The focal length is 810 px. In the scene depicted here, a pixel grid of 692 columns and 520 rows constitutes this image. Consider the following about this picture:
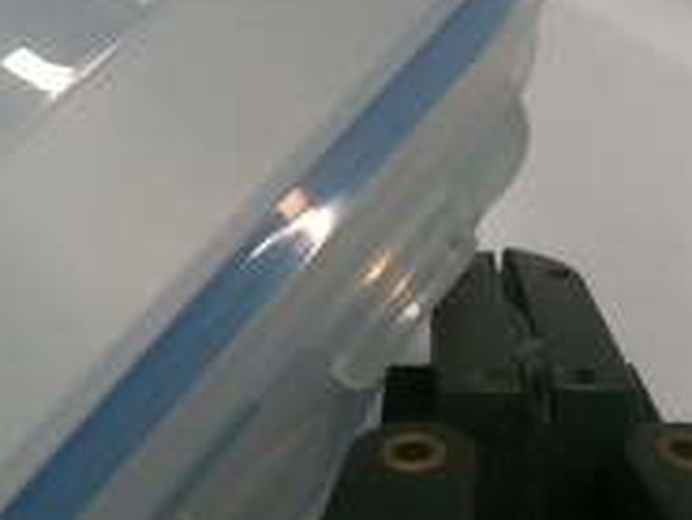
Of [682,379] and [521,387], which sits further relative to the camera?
[682,379]

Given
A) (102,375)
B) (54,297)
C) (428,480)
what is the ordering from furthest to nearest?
(54,297) → (102,375) → (428,480)

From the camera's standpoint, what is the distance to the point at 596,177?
0.459 feet

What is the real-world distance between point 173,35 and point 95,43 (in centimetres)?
1.6

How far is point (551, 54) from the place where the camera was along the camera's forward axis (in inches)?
5.93

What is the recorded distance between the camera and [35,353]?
0.14 meters

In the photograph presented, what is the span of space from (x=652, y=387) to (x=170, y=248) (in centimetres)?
8.0

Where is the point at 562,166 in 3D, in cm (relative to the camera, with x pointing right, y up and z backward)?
(3.8, 1.6, -14.0)

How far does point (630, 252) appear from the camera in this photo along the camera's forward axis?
0.437ft

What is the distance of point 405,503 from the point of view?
6.5cm

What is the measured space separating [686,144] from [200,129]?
87 mm

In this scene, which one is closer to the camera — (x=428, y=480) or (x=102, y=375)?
(x=428, y=480)

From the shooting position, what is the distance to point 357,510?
0.213ft

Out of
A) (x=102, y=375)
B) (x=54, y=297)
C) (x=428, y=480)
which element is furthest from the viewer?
(x=54, y=297)

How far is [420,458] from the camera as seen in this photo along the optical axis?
73 mm

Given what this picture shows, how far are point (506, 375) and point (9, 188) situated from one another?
108 mm

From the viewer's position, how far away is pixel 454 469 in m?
0.07

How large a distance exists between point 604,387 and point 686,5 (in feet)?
0.35

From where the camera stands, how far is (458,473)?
6.8 centimetres

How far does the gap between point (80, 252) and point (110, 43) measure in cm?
4.4

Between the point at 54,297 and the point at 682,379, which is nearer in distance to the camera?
the point at 682,379

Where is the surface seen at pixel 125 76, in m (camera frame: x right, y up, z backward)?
(-0.041, 0.035, -0.160)

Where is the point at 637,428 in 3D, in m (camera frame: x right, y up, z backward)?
(0.029, -0.017, -0.077)
